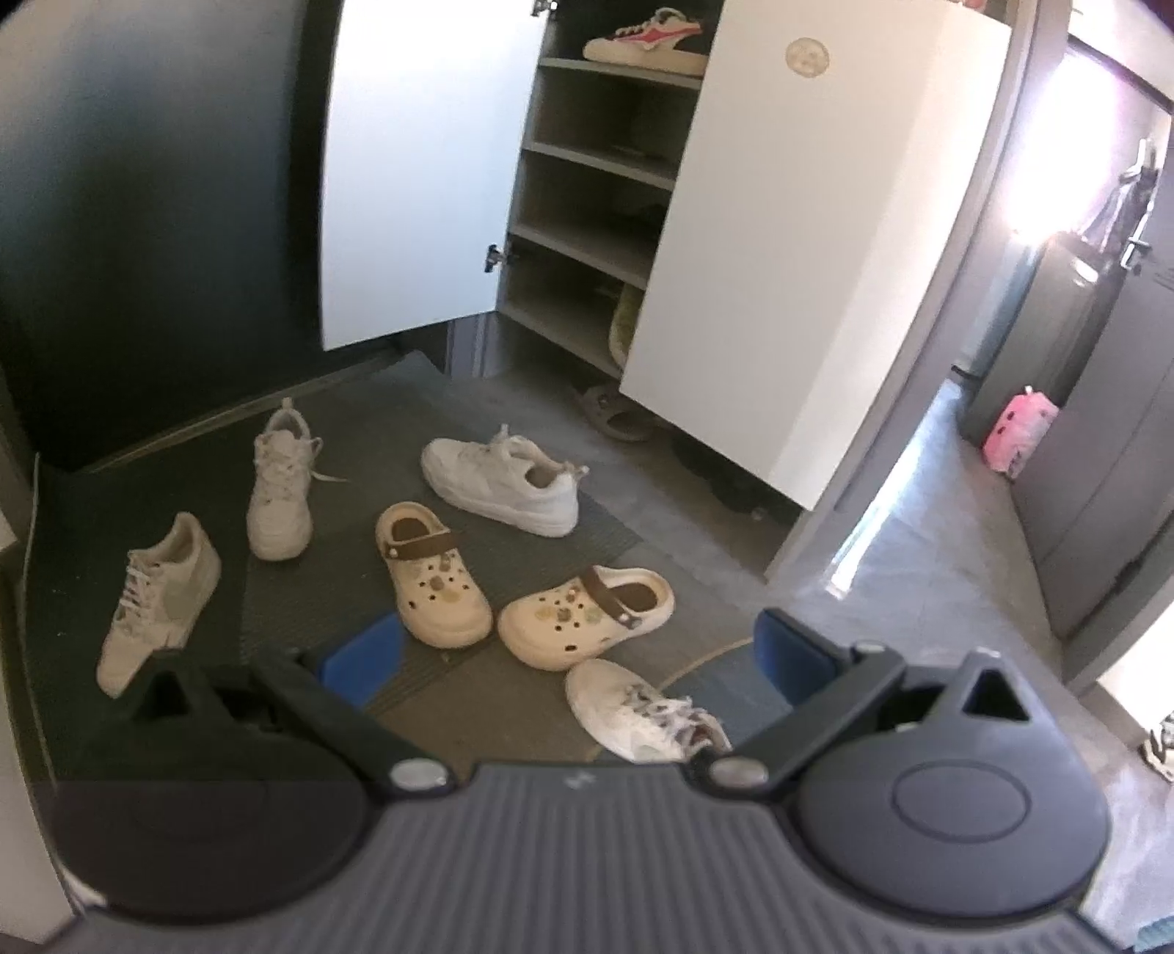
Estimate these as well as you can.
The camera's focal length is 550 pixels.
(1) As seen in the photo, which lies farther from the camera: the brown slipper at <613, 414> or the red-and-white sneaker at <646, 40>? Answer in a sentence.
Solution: Comparing the red-and-white sneaker at <646, 40> and the brown slipper at <613, 414>, the more distant object is the brown slipper.
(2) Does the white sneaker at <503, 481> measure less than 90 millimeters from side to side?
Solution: no
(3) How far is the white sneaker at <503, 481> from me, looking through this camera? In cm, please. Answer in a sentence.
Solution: Along the camera's viewing axis, the white sneaker at <503, 481> is 85.3 centimeters out.
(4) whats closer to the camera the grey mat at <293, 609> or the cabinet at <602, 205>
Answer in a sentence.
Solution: The nearer to the camera, of the grey mat at <293, 609> and the cabinet at <602, 205>, is the grey mat.
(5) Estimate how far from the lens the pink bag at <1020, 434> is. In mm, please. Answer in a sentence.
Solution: In camera coordinates, the pink bag at <1020, 434> has a depth of 1436 millimeters.
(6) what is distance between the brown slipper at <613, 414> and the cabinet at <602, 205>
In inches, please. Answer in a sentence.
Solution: Going straight from the brown slipper at <613, 414> to the cabinet at <602, 205> covers 19.3 inches.
